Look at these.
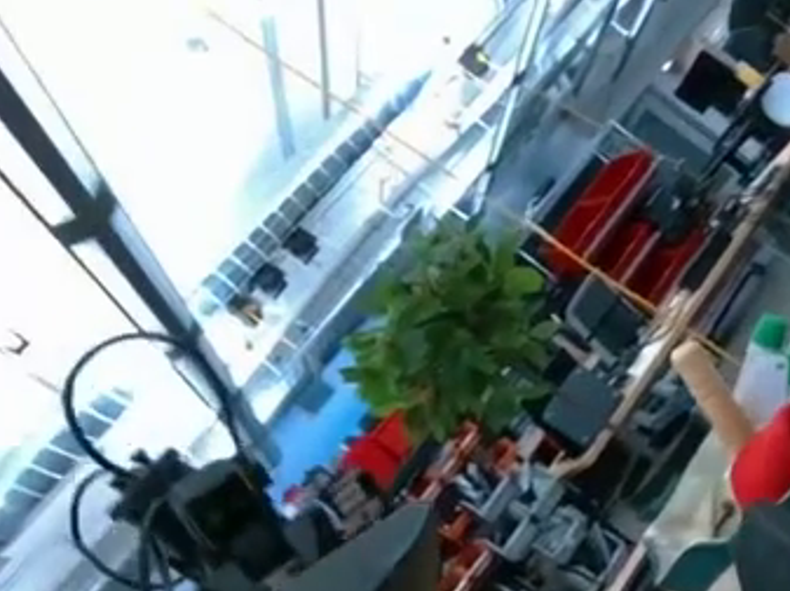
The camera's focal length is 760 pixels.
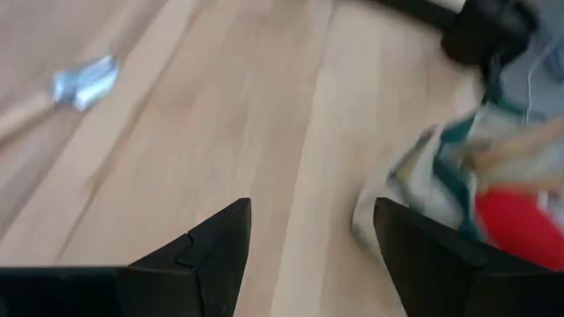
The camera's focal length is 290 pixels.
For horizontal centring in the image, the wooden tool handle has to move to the right.
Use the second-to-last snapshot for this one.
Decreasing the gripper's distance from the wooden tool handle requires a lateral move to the right.
